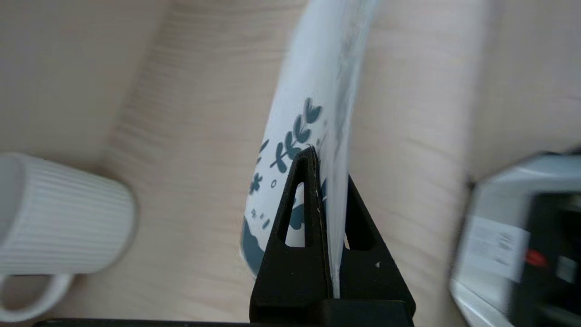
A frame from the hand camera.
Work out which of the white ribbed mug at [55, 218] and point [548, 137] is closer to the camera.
white ribbed mug at [55, 218]
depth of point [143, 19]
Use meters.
0.349
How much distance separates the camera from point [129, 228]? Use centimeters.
27.1
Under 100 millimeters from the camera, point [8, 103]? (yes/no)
no
